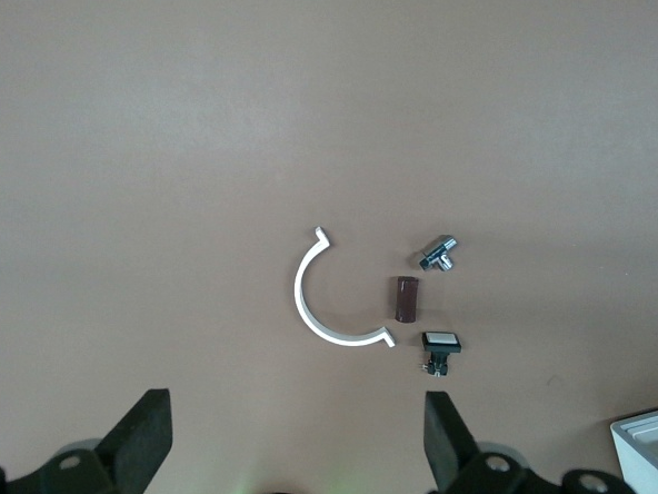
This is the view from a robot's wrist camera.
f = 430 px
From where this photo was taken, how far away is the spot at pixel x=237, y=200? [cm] 61.0
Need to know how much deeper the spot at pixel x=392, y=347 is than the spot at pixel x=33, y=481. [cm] 53.6
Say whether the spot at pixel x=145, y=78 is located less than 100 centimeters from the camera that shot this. yes
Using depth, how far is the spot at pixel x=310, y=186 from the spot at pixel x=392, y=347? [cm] 26.6
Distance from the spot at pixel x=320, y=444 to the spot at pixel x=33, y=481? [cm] 62.6
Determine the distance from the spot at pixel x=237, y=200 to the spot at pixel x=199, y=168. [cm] 6.9
